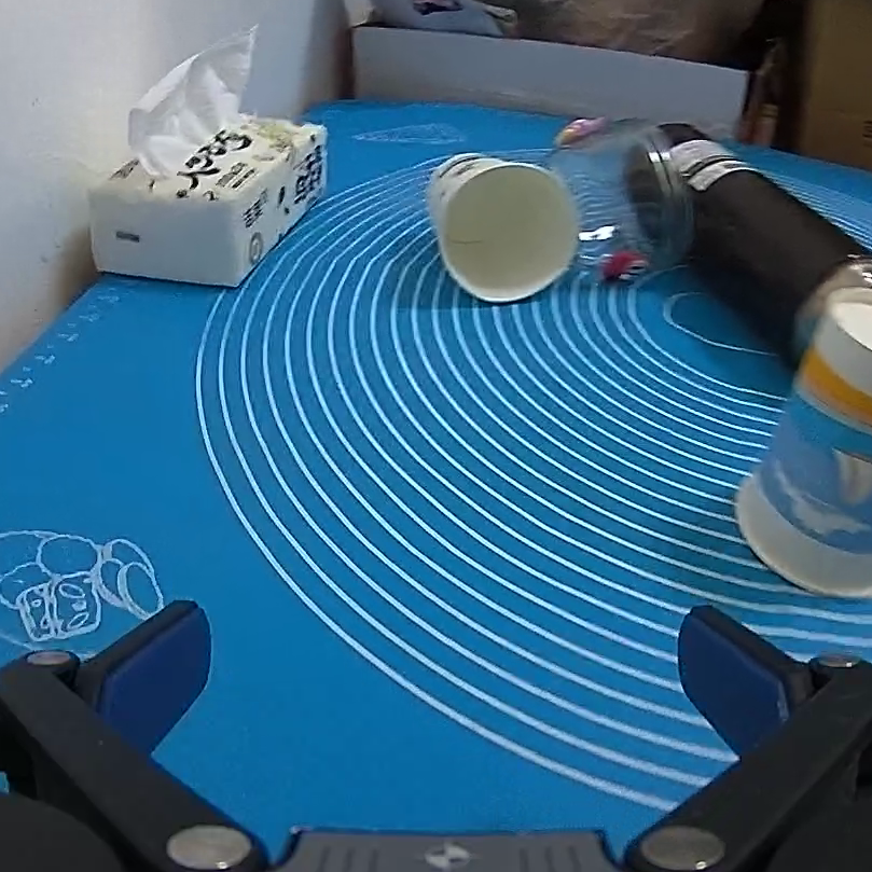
gripper aperture needed for the plain white paper cup at 504,222?
[1] 39 millimeters
[2] 23 millimeters
[3] 69 millimeters
-> 3
Estimate the camera's range to the plain white paper cup at 504,222.
[1] 174 millimeters
[2] 811 millimeters
[3] 376 millimeters
-> 3
Judging from the image, how far is the plain white paper cup at 504,222 from the tissue box at 206,222?
[1] 221 millimeters
[2] 517 millimeters
[3] 145 millimeters
[4] 338 millimeters
-> 3
